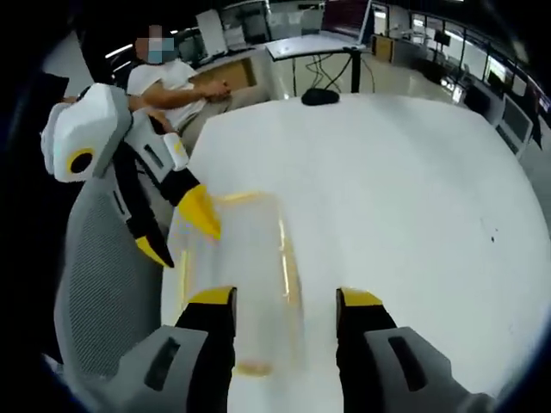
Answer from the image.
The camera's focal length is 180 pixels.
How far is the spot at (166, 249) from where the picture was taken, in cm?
16.1 centimeters
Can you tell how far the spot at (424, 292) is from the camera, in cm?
16.2 centimeters
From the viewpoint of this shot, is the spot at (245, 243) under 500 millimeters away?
Yep
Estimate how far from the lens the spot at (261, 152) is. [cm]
33.0 centimeters
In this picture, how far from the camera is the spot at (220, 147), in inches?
14.4 inches
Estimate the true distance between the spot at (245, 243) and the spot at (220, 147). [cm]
23.7 centimeters
